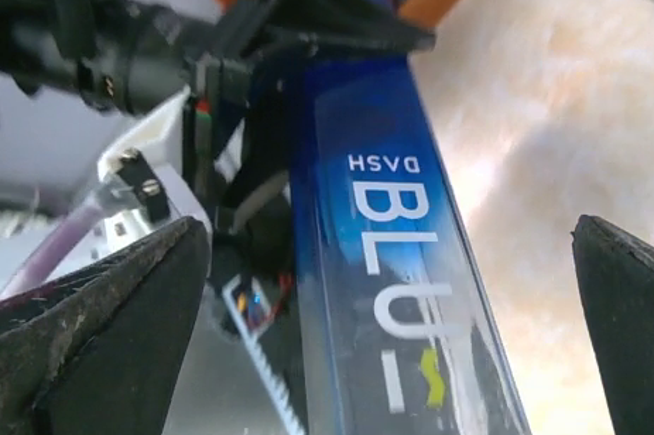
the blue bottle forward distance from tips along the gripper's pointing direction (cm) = 2.0
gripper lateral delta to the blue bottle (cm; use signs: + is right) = +0.2
